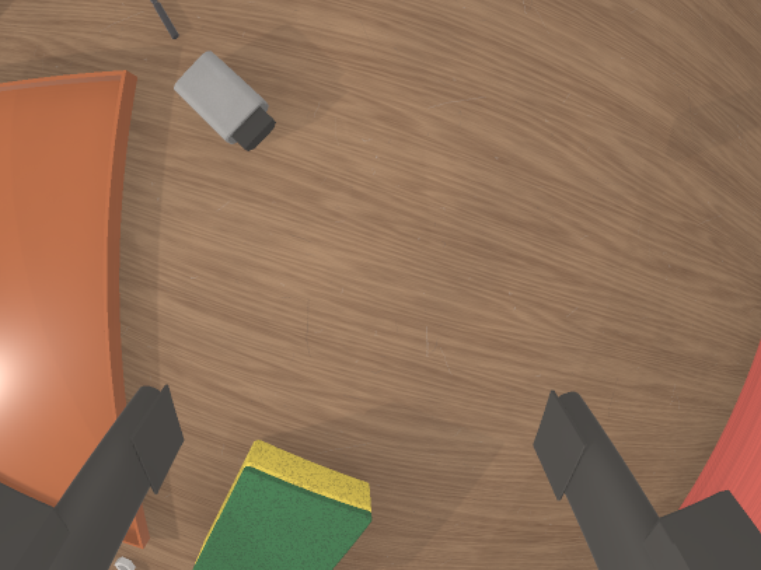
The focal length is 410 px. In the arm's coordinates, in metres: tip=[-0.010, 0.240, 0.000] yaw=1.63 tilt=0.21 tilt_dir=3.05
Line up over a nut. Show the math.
Nut: pixel (125, 565)
Where the gripper would land: (354, 324)
Gap right in the image ≈ -0.159 m
Gap up in the image ≈ -0.195 m
Image right, in the arm's axes = (cos(yaw), sin(yaw)) = (cos(1.63), sin(1.63)) = (-0.059, 0.998)
Image up, in the arm's axes = (-sin(yaw), cos(yaw)) = (-0.998, -0.059)
Move = gap right · image right + gap up · image up = -0.159 · (-0.059, 0.998) + (-0.195) · (-0.998, -0.059) = (0.204, -0.147) m
Goal = tip + move = (-0.010, 0.240) + (0.204, -0.147) = (0.194, 0.093) m
Distance to move = √(0.204² + (-0.147)²) = 0.251 m
Lined up to begin with (within 0.02 m)? 0.251 ≥ 0.02, so no
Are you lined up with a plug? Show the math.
Plug: pixel (226, 101)
Where the gripper would land: (354, 324)
Gap right in the image ≈ -0.053 m
Gap up in the image ≈ 0.096 m
Image right, in the arm's axes = (cos(yaw), sin(yaw)) = (cos(1.63), sin(1.63)) = (-0.059, 0.998)
Image up, in the arm's axes = (-sin(yaw), cos(yaw)) = (-0.998, -0.059)
Move = gap right · image right + gap up · image up = -0.053 · (-0.059, 0.998) + 0.096 · (-0.998, -0.059) = (-0.093, -0.059) m
Goal = tip + move = (-0.010, 0.240) + (-0.093, -0.059) = (-0.103, 0.181) m
Distance to move = √((-0.093)² + (-0.059)²) = 0.110 m
Lined up (within 0.02 m)? 0.110 ≥ 0.02, so no
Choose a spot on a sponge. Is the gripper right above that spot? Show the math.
Sponge: pixel (286, 516)
Where the gripper would land: (354, 324)
Gap right in the image ≈ -0.030 m
Gap up in the image ≈ -0.089 m
Image right, in the arm's axes = (cos(yaw), sin(yaw)) = (cos(1.63), sin(1.63)) = (-0.059, 0.998)
Image up, in the arm's axes = (-sin(yaw), cos(yaw)) = (-0.998, -0.059)
Move = gap right · image right + gap up · image up = -0.030 · (-0.059, 0.998) + (-0.089) · (-0.998, -0.059) = (0.091, -0.025) m
Goal = tip + move = (-0.010, 0.240) + (0.091, -0.025) = (0.081, 0.215) m
Distance to move = √(0.091² + (-0.025)²) = 0.094 m
Lined up (within 0.02 m)? 0.094 ≥ 0.02, so no
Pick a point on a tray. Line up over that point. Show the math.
Tray: pixel (46, 265)
Where the gripper would land: (354, 324)
Gap right in the image ≈ -0.164 m
Gap up in the image ≈ 0.023 m
Image right, in the arm's axes = (cos(yaw), sin(yaw)) = (cos(1.63), sin(1.63)) = (-0.059, 0.998)
Image up, in the arm's axes = (-sin(yaw), cos(yaw)) = (-0.998, -0.059)
Move = gap right · image right + gap up · image up = -0.164 · (-0.059, 0.998) + 0.023 · (-0.998, -0.059) = (-0.013, -0.165) m
Goal = tip + move = (-0.010, 0.240) + (-0.013, -0.165) = (-0.023, 0.075) m
Distance to move = √((-0.013)² + (-0.165)²) = 0.166 m
Lined up to begin with (within 0.02 m)? 0.166 ≥ 0.02, so no
